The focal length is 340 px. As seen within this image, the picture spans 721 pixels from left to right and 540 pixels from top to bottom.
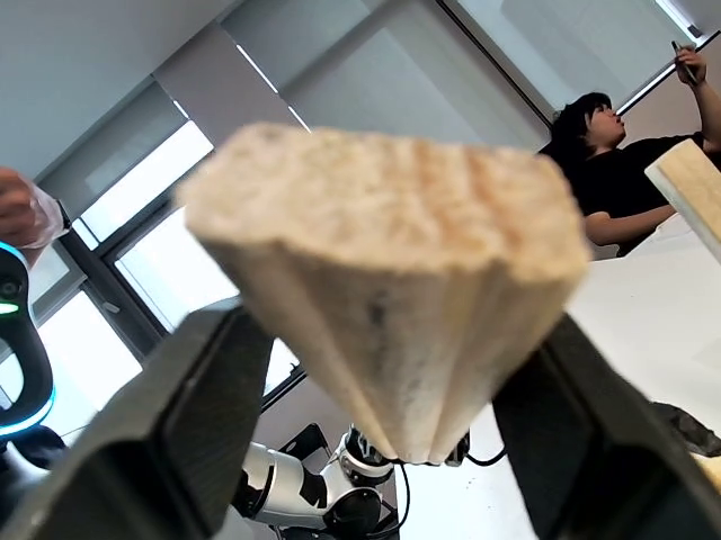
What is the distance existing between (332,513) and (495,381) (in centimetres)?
44.6

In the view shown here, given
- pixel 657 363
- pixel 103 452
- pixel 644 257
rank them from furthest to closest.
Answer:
pixel 644 257, pixel 657 363, pixel 103 452

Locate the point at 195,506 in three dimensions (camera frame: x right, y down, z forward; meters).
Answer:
(-0.030, 0.039, 0.061)

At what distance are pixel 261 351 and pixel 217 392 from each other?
18mm

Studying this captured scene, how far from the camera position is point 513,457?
7.5cm

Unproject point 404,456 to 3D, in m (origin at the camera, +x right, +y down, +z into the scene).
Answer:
(0.012, 0.052, 0.105)

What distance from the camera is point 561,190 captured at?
0.06 metres

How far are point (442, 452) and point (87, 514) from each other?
87 millimetres

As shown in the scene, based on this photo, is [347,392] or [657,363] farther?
[657,363]

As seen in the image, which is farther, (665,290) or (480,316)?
(665,290)

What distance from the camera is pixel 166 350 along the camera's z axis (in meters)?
0.06

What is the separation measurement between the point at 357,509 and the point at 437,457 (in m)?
0.40

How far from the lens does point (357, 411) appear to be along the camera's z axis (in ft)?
0.27

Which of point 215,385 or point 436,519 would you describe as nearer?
point 215,385

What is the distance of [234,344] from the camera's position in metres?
0.07

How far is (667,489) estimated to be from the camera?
0.145 feet

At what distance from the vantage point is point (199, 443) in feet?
0.20

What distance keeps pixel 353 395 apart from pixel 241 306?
0.03 meters

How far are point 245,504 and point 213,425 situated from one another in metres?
0.40

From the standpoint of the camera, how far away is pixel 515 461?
7.4cm

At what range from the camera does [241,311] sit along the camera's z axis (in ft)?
0.24

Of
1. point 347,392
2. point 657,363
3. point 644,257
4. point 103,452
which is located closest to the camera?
point 103,452

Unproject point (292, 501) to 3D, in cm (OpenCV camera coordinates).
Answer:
(-8.5, 25.4, 40.7)
